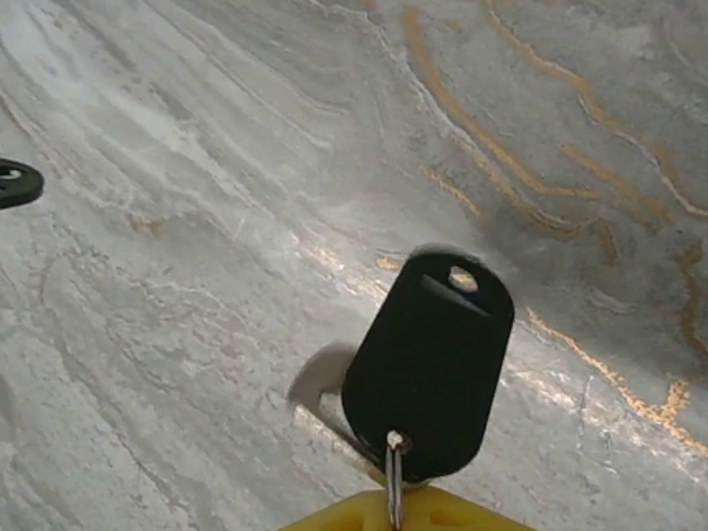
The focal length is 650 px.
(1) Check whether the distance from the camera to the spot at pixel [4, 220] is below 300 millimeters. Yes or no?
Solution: yes
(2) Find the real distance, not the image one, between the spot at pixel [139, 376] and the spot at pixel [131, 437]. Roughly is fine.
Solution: 23 millimeters
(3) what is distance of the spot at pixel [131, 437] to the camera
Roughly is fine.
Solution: 197 millimeters
